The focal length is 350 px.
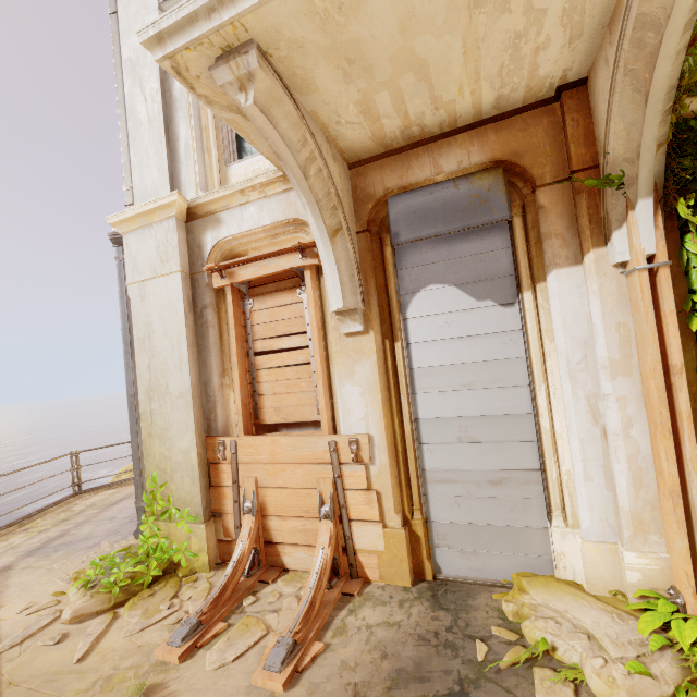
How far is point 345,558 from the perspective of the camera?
388 cm

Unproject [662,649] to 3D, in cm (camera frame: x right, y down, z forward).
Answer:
(220, 211, 244)

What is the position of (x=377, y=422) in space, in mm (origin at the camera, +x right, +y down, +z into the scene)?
(314, 800, 3793)

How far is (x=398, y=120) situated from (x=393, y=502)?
381cm

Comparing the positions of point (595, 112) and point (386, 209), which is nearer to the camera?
point (595, 112)

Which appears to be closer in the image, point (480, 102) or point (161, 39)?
point (161, 39)

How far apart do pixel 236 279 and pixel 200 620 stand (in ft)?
11.9

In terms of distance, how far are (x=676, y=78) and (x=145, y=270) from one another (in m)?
5.55

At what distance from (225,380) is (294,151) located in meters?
2.96

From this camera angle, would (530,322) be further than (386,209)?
No

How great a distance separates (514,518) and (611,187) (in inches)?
121

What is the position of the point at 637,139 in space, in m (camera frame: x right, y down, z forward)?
(2.08, -1.50, 2.51)

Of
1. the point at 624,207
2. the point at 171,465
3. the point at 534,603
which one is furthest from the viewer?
the point at 171,465

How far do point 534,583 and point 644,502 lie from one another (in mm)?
1207

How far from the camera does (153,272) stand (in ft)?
15.3

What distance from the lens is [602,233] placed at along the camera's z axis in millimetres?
2955

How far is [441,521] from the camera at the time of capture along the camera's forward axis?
3.73 m

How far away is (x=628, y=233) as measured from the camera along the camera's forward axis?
108 inches

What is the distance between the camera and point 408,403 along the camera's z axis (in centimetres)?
383

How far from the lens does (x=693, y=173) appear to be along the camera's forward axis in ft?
8.82

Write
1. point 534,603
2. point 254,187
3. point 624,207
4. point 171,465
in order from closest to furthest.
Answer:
point 624,207 < point 534,603 < point 254,187 < point 171,465

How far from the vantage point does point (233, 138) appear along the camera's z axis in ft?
16.3

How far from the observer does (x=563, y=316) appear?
3.16 meters
